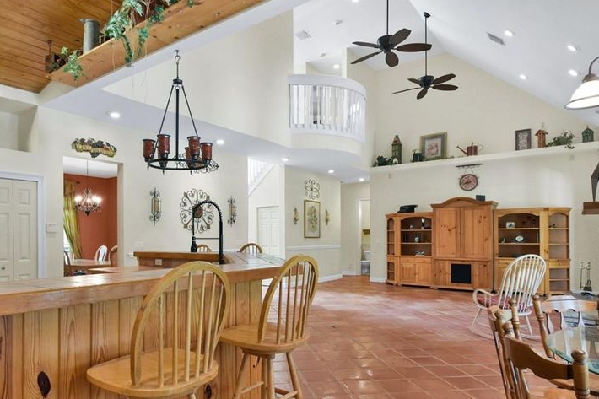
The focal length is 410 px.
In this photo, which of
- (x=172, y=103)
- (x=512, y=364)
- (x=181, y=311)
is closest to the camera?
(x=512, y=364)

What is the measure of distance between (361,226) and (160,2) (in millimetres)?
10541

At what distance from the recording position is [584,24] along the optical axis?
4.57 meters

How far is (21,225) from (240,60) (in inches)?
150

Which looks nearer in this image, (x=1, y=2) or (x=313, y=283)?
(x=313, y=283)

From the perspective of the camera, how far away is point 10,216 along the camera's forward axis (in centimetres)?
440

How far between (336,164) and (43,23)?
652 cm

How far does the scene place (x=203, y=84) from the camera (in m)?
5.50

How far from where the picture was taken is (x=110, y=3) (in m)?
3.70

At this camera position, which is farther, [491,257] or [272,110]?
[491,257]

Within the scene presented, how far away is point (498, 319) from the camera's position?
6.18 ft

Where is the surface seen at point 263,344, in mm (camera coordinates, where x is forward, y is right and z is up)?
(1861, -171, -669)

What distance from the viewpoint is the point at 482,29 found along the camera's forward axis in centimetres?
652

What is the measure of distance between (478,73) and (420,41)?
1451mm

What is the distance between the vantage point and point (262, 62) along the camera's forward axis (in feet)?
22.3

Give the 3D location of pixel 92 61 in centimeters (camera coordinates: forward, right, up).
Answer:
(349, -184, 122)

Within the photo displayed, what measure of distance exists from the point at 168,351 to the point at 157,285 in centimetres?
54

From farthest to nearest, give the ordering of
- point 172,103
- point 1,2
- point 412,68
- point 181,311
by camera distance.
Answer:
point 412,68 → point 172,103 → point 1,2 → point 181,311

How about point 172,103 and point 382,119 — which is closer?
point 172,103

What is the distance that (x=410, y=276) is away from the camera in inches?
378

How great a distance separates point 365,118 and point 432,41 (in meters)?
2.34

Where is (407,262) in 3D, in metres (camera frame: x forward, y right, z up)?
(9.64, 2.39, -1.45)

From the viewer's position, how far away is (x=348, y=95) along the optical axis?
8.09 metres
